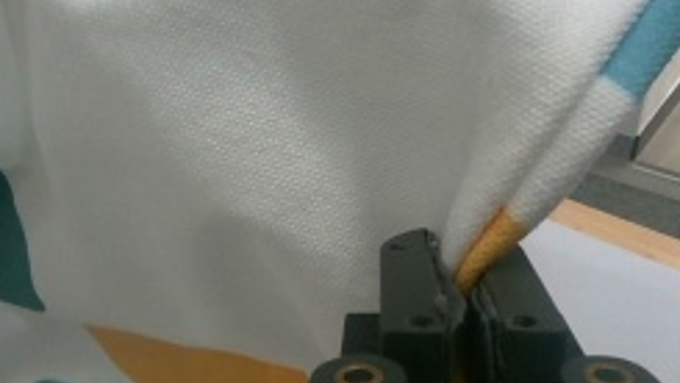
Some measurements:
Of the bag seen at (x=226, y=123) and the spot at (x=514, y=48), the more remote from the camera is the bag seen at (x=226, y=123).
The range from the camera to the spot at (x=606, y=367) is 0.07 m.
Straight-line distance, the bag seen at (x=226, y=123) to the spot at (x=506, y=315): 0.06 m.
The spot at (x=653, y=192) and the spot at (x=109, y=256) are 1.64 m apart.
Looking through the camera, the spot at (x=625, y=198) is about 1.53 m away.
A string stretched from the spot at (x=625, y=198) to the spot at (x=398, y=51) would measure 1.62 m.
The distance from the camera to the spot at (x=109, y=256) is 0.18 m.
